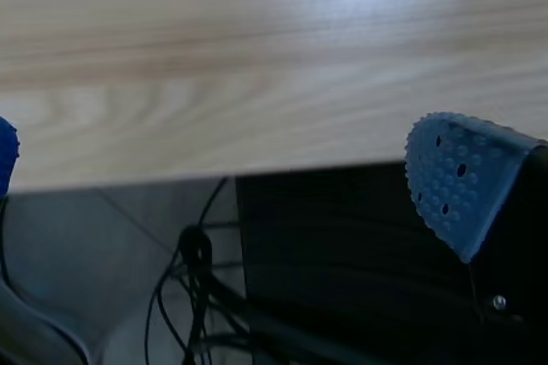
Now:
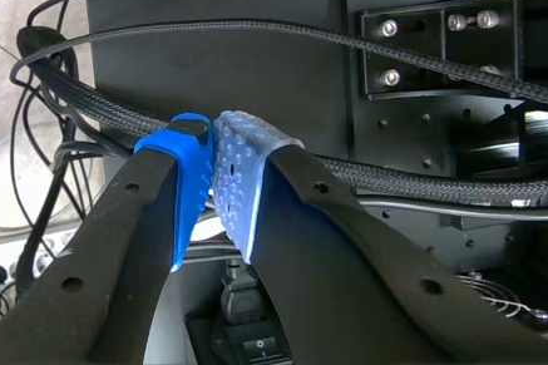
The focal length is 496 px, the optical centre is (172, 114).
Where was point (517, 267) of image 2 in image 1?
out of view
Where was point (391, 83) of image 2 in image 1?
[498, 304]
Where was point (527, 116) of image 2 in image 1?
out of view
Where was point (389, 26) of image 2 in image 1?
hidden
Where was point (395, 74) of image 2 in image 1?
[501, 297]
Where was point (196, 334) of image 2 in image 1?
out of view
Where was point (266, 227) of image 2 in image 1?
on the gripper
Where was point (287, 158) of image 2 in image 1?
on the gripper
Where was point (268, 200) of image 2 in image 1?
on the gripper
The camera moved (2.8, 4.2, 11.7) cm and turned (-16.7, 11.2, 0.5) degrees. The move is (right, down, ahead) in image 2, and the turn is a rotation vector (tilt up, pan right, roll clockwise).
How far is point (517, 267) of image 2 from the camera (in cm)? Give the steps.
In image 1: out of view, so can't triangulate
Estimated depth ≈ 33.5 cm
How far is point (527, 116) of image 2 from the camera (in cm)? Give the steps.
In image 1: out of view, so can't triangulate
Estimated depth ≈ 27.6 cm
